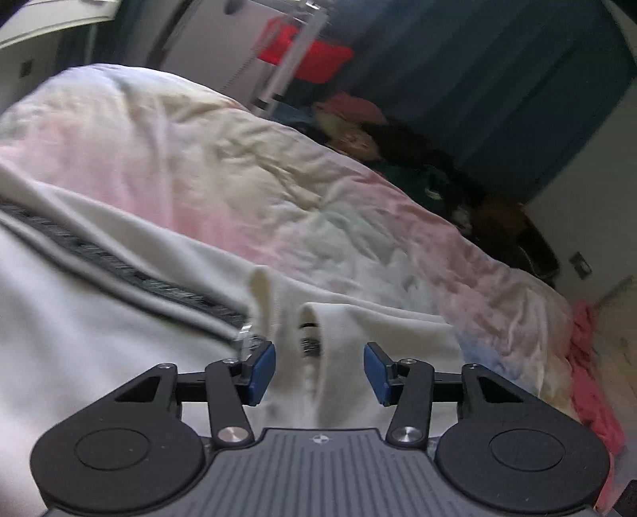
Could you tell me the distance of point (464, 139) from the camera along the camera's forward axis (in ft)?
4.71

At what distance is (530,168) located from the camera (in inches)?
59.38

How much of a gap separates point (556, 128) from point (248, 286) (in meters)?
2.13

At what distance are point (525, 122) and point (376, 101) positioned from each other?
0.96 metres

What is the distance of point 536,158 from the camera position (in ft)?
4.76

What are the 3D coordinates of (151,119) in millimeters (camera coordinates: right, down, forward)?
(-216, -202, 291)

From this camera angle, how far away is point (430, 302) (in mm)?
435

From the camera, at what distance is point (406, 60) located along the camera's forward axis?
1.16m

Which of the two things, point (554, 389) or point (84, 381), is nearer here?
point (84, 381)

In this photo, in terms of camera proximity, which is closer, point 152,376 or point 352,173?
point 152,376

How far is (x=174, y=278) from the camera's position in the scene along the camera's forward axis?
0.650ft

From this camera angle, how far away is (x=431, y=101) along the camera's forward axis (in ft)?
4.28

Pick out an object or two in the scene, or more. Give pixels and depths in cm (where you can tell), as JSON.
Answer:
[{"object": "white garment", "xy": [99, 338], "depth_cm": 14.3}, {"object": "dark zipper band", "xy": [119, 267]}, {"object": "label", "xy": [310, 344]}, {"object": "pink cloth", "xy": [597, 398]}]

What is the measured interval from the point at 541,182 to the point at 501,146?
452 mm

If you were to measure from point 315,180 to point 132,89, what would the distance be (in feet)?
1.06

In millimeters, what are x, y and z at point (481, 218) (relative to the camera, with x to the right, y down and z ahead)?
(860, -325, 1418)

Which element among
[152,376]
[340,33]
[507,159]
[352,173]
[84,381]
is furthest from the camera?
[507,159]

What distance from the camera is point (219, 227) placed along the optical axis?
0.945ft
